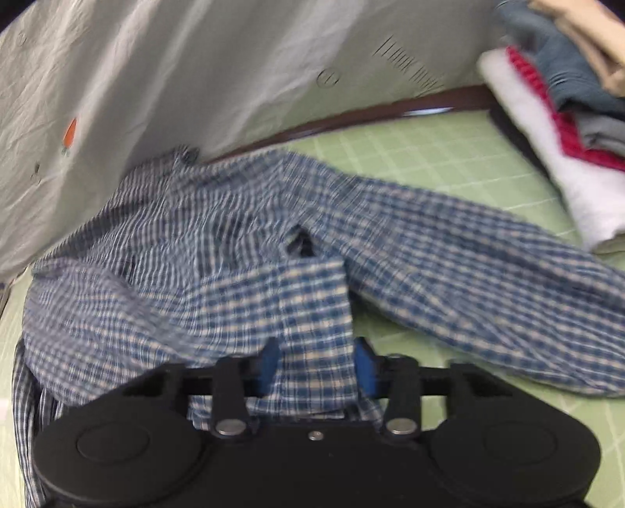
> Which of the point at x=347, y=219 and the point at x=184, y=495 is at the greater distance from the camera? Reply in plain English.
Out of the point at x=347, y=219 and the point at x=184, y=495, the one further from the camera is the point at x=347, y=219.
> Please report the distance between the lens and the plaid shirt at x=218, y=242. [inches] Reply in plain English.
From the viewpoint of this photo, the plaid shirt at x=218, y=242 is 10.6 inches away.
> Determine whether the point at x=270, y=211 is located at a distance greater than 26 inches from the camera. (Y/N)
N
> Looking at this photo, is the point at x=452, y=58 farther from the camera than the point at x=279, y=270? (Y/N)
Y
> From the camera's viewpoint, is the point at x=548, y=400 closer in than the point at x=399, y=169? (Y/N)
Y
